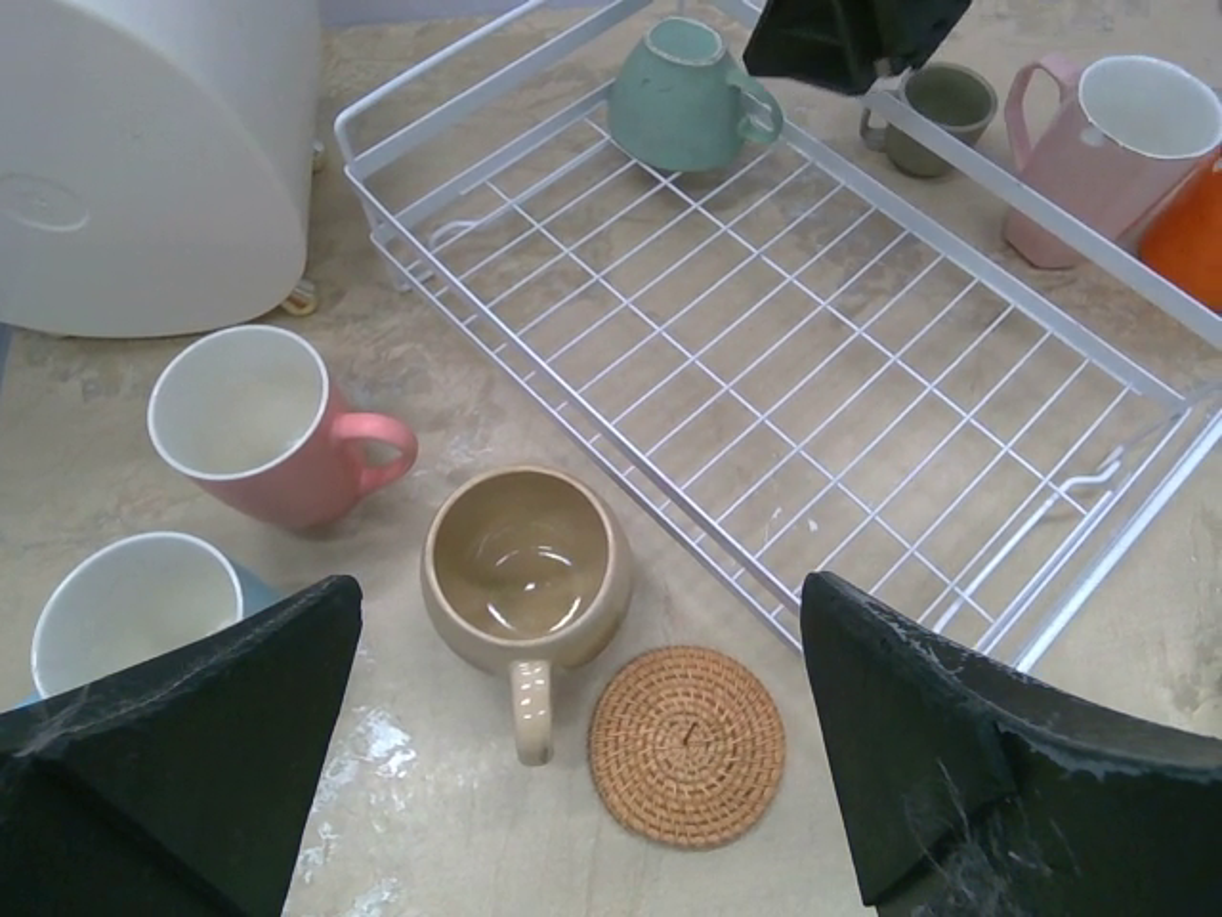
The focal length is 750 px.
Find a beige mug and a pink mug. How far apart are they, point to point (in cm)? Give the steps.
Beige mug: pixel (527, 554), depth: about 39.1 cm
Pink mug: pixel (252, 419), depth: about 38.8 cm
Offset in the image plane: about 16.1 cm
Depth offset = 39.1 - 38.8 = 0.3 cm
Distance = sqrt(offset in the image plane^2 + depth offset^2) = sqrt(16.1^2 + 0.3^2) = 16.1 cm
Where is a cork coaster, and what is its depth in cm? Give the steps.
Position in the image: (684, 726)
Edges: (591, 722), (782, 770)
Apparent span = sqrt((782 - 591)^2 + (770 - 722)^2) = 197 px
Real span: about 10.0 cm
Depth = focal length * real span / apparent span = 750 * 10.0 / 197 = 38.1 cm
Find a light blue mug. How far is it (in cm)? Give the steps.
Position in the image: (676, 106)
Edges: (634, 48), (731, 162)
Apparent span = sqrt((731 - 634)^2 + (162 - 48)^2) = 150 px
Real span: about 9.1 cm
Depth = focal length * real span / apparent span = 750 * 9.1 / 150 = 45.5 cm
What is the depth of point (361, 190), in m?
0.389
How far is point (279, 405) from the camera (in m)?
0.391
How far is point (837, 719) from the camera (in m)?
0.124
